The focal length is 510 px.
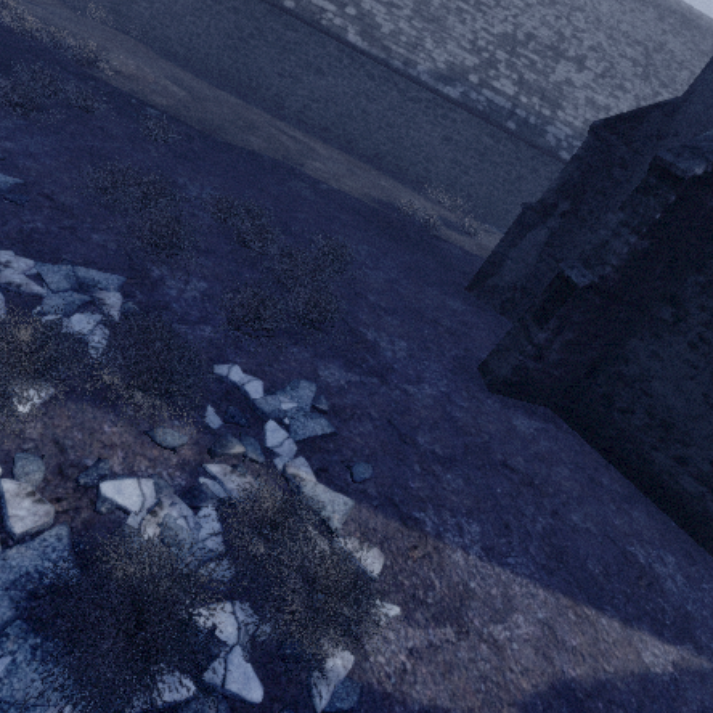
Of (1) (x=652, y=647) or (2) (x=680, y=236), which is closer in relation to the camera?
(1) (x=652, y=647)

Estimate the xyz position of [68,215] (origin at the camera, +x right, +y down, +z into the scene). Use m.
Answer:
(-4.02, -1.96, 6.87)

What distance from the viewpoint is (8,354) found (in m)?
4.39

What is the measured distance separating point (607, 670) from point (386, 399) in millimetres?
3683

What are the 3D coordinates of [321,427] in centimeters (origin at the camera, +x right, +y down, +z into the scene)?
(-41, 80, 592)

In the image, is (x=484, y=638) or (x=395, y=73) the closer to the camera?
(x=484, y=638)

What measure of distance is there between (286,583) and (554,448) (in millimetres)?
5493

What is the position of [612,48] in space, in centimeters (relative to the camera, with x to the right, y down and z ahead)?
(916, -1107, 1826)

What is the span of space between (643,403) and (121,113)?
11.4 metres

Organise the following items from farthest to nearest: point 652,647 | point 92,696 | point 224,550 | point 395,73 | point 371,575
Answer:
point 395,73 → point 652,647 → point 371,575 → point 224,550 → point 92,696

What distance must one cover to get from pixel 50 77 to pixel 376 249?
288 inches

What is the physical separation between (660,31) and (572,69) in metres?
4.80

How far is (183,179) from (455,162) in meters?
10.8

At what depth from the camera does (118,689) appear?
306 centimetres

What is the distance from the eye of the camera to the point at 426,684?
171 inches

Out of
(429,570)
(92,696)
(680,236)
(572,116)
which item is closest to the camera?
(92,696)

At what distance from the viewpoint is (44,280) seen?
5.62 metres

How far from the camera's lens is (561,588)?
593cm

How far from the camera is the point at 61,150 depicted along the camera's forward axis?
26.8ft

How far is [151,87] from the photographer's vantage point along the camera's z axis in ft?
41.7

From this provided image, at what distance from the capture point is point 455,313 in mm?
10426

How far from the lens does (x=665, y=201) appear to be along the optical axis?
6790mm

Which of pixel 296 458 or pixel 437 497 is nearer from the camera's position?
pixel 296 458
